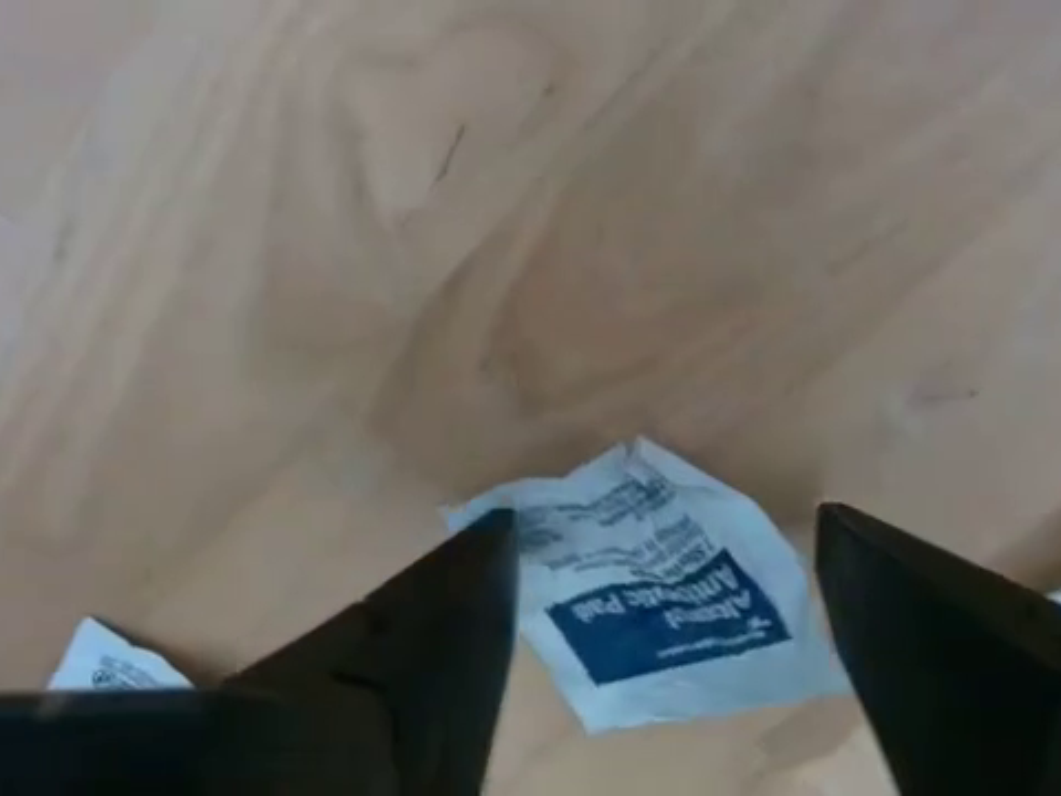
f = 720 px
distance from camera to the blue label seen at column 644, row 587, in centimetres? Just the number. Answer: 11.1
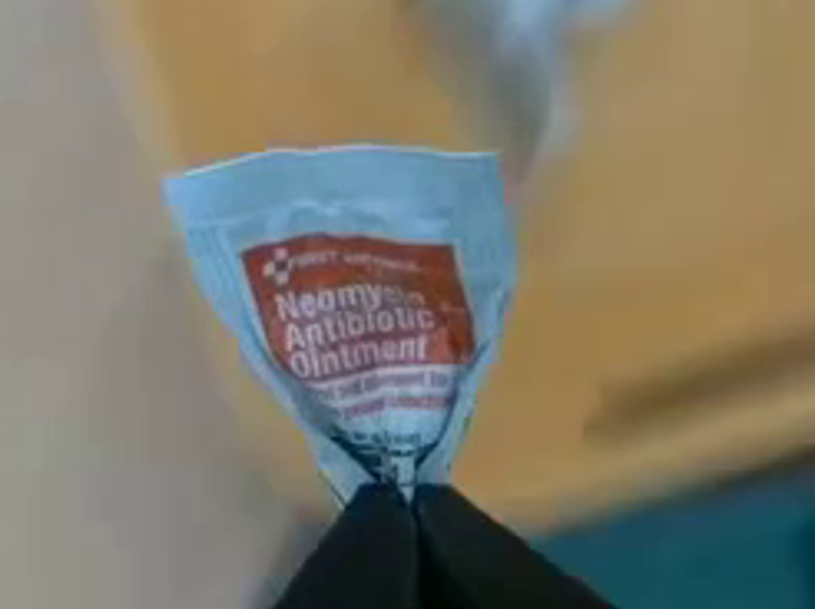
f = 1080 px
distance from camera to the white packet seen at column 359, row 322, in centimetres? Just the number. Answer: 10.5
